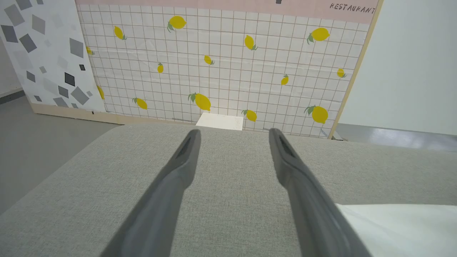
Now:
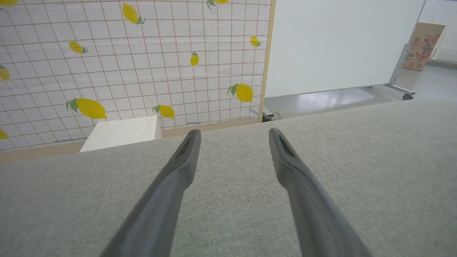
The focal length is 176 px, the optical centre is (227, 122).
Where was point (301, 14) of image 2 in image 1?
[394, 52]
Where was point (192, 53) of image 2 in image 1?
[285, 75]
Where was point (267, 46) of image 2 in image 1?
[351, 79]
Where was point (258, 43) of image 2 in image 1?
[344, 75]
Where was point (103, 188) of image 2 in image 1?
[251, 145]
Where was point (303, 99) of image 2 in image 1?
[378, 133]
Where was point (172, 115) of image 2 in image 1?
[254, 119]
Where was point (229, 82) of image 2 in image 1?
[308, 103]
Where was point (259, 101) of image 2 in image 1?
[332, 125]
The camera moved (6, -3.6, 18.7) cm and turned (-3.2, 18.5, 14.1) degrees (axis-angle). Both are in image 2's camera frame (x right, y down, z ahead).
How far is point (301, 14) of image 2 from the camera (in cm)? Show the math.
In image 1: (394, 52)
Lens distortion: too large to triangulate
Depth by eye ~ 85.3 cm
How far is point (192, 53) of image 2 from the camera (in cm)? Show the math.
In image 1: (285, 75)
Lens distortion: small
With the camera's turn undone = (285, 75) rotated by (3.2, -18.5, -14.1) degrees = (213, 61)
Parallax in x = 213 - 192 = 21 px
Pixels from centre = 213 - 227 = -14 px
Depth = (focal length * move right - pixels from centre * move ahead) / parallax = (176 * 6 - (-14) * 18.7) / 21 = (1056 - (-261.8)) / 21 = 1317.8 / 21 = 62.8 cm
